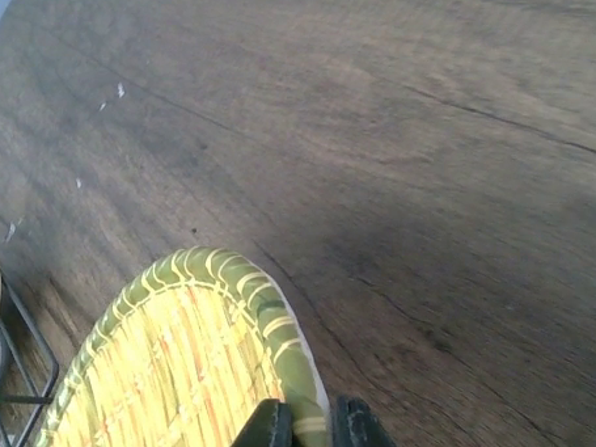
Measured from the camera, the point at x=442, y=245 is 7 inches away.
The depth of the point at x=409, y=429 exceeds that of the point at x=364, y=418 by 3 inches.
Comparing the point at x=499, y=98 with the point at x=318, y=403, the nearer to the camera is the point at x=318, y=403.
From where the picture was taken, the point at x=586, y=106 is about 6 inches away.
